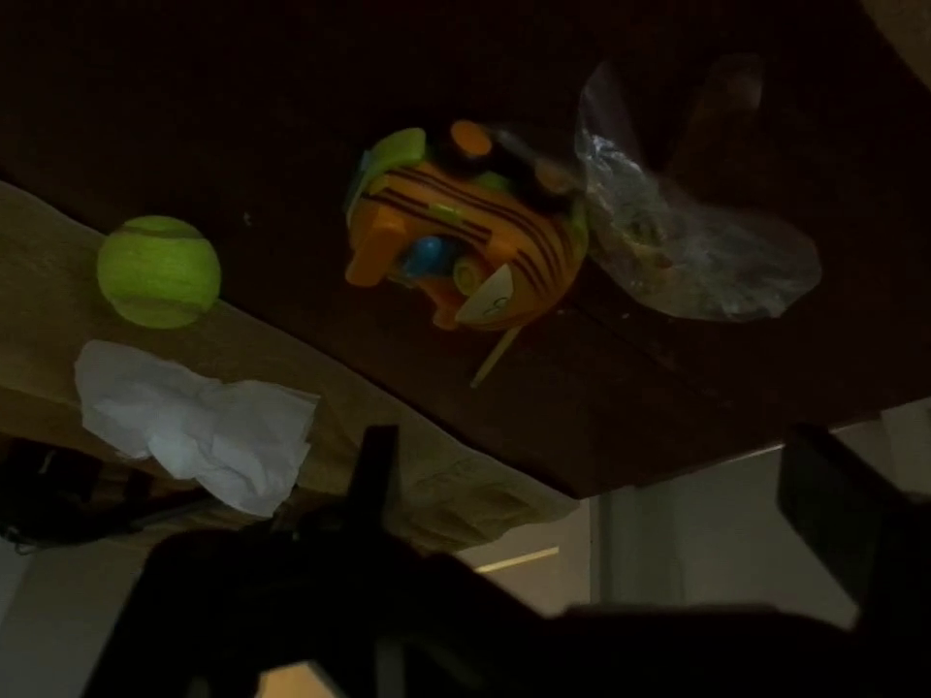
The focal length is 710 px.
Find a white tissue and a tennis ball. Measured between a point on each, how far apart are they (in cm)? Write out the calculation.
White tissue: pixel (195, 422), depth ~ 51.9 cm
Tennis ball: pixel (160, 271), depth ~ 37.0 cm
Difference across the image ~ 10.0 cm
Depth difference = 51.9 - 37.0 = 14.9 cm
Straight-line distance = sqrt(difference across the image**2 + depth difference**2) = sqrt(10.0**2 + 14.9**2) = 17.9 cm
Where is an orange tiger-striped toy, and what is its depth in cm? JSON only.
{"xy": [466, 242], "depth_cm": 32.5}
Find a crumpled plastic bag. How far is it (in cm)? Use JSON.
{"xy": [698, 242], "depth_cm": 32.2}
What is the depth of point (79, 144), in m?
0.37
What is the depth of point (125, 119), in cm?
35.6
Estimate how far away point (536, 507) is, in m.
0.65
